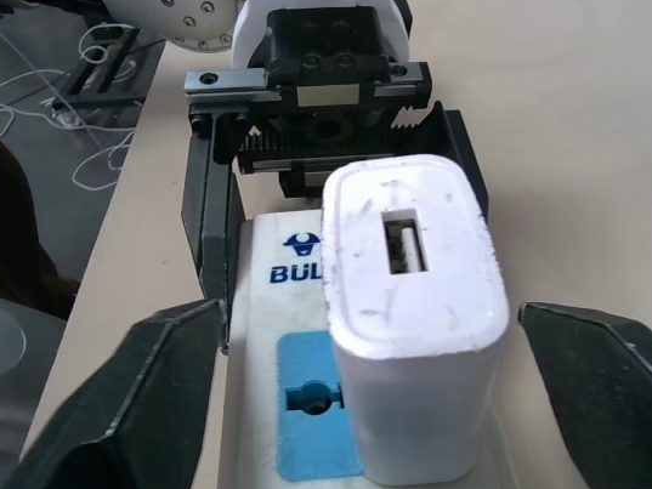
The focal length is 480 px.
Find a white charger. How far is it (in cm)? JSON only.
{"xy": [414, 290], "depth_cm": 7.6}
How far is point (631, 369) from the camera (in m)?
0.069
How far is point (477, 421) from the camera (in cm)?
8.4
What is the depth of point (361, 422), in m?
0.085
